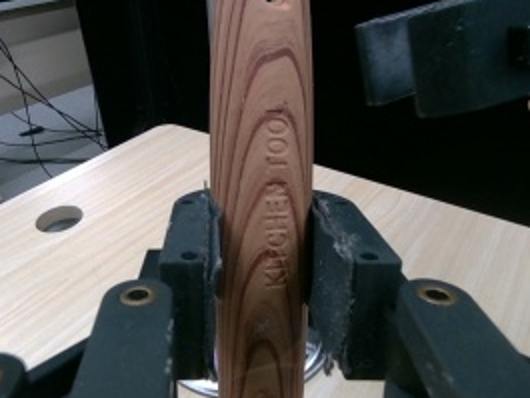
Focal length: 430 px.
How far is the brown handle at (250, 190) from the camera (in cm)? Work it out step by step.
Physical span: about 1.9 cm
Edges: (213, 190), (311, 190)
Apparent span = 311 - 213 = 98 px
Distance = focal length * physical span / apparent span = 430 * 1.9 / 98 = 8.3 cm
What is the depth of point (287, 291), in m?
0.09
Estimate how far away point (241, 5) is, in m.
0.08
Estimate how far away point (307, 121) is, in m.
0.08
